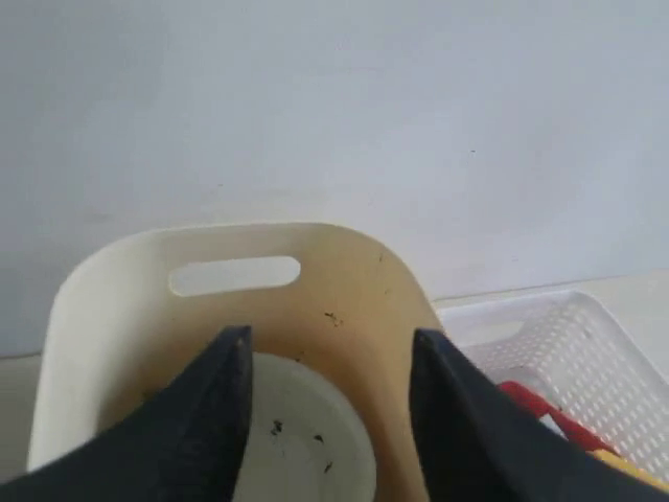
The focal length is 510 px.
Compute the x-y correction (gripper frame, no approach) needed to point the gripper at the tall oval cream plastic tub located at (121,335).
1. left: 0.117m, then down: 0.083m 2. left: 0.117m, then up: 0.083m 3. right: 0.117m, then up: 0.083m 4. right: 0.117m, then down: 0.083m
1.

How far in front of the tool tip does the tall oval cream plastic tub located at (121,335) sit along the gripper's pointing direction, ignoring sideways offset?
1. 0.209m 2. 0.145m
2.

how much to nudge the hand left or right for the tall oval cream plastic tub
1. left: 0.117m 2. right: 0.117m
1.

